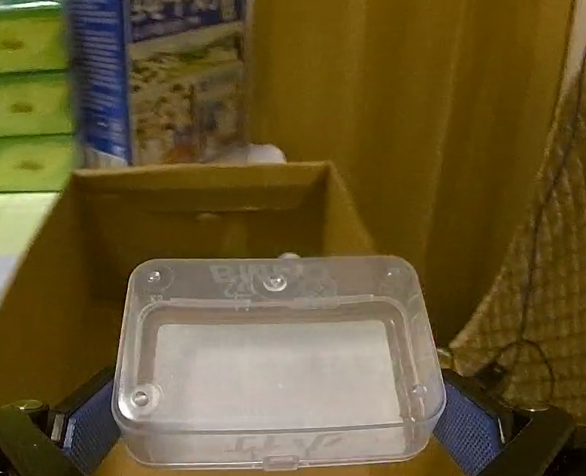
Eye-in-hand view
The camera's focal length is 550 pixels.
need distance the point at [517, 139] to the point at [204, 81]
(in cm) Answer: 52.1
From the camera, how far is the point at [515, 163], in cm? Answer: 90.1
How far is the point at [47, 324] from where the picture was taken, in cm? Answer: 34.6
Tell me the distance from the camera to the point at [517, 139]. (in cm) Answer: 87.9
I wonder if the point at [381, 175] is further away from the camera than the point at [204, 81]. Answer: yes
I need the actual distance from the point at [532, 302] to the point at [515, 163], not the on-screen one. (in cm) Answer: 24.7
